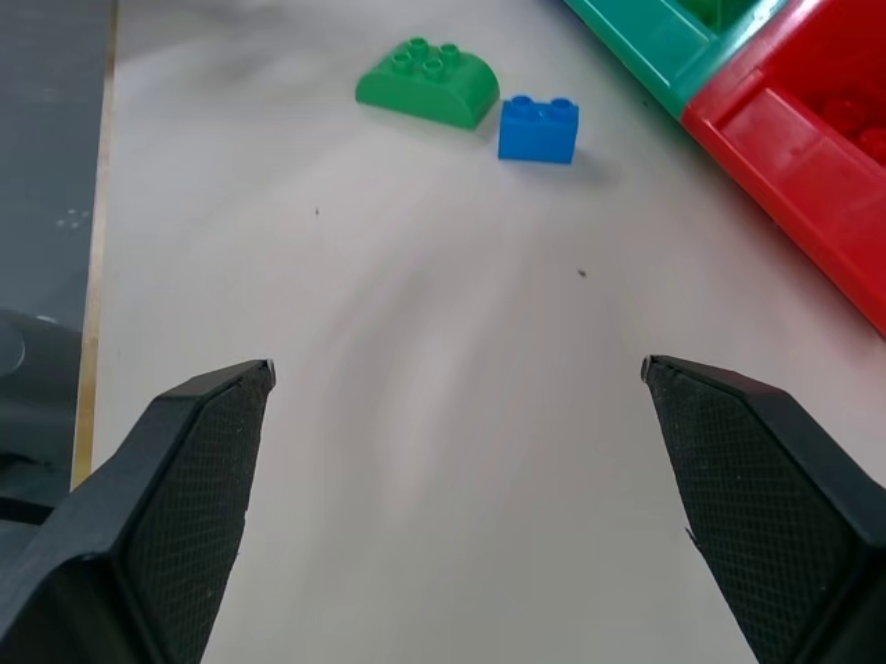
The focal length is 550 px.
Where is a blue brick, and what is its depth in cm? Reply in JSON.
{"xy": [537, 126], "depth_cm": 22.4}
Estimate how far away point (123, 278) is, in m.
0.218
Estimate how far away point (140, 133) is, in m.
0.280
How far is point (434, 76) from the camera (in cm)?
24.9
